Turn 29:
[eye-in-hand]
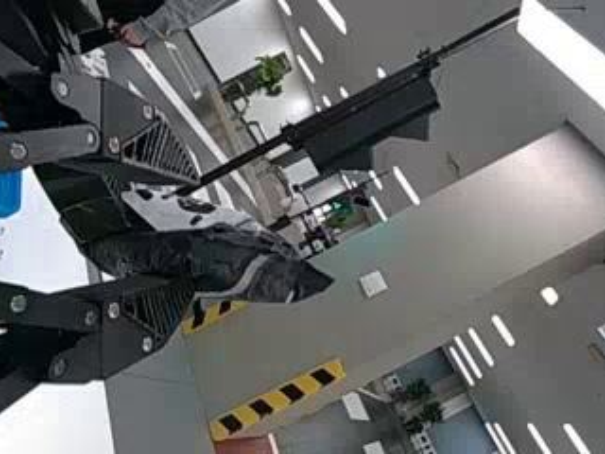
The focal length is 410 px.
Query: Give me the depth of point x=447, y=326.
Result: roughly 2.35 m
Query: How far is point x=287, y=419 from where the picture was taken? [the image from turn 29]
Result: roughly 2.68 m
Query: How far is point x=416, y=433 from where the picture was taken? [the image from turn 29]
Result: roughly 11.95 m
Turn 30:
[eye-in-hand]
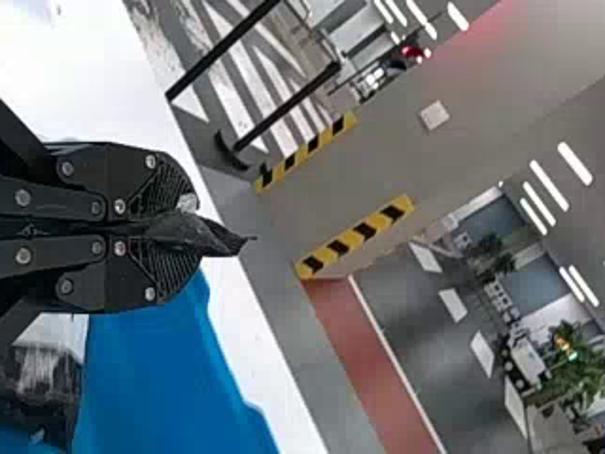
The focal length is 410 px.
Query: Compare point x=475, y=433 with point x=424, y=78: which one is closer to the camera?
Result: point x=424, y=78
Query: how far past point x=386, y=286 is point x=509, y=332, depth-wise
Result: roughly 7.55 m
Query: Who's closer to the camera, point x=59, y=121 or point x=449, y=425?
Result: point x=59, y=121
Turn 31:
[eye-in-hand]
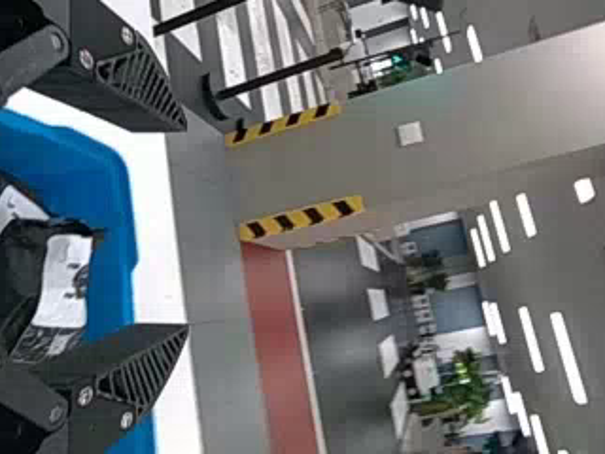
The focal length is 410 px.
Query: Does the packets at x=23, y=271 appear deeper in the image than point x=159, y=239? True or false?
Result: false
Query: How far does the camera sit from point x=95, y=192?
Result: roughly 0.42 m
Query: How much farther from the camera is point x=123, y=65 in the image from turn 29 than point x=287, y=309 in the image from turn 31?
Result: 1.01 m
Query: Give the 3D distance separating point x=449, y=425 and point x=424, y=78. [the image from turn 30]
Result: roughly 2.72 m
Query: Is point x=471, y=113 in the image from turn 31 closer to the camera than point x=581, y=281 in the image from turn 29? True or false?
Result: true
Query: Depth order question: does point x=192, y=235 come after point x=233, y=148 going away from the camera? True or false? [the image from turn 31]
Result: false
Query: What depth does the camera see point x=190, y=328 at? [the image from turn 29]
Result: roughly 2.57 m
